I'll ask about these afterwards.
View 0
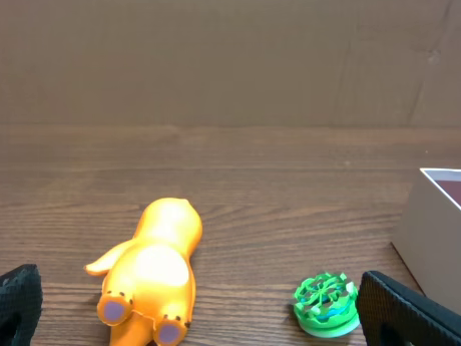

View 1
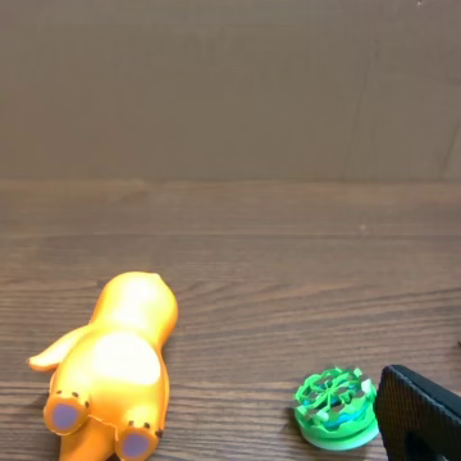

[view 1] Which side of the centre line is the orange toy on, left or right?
left
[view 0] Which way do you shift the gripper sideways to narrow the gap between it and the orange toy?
left
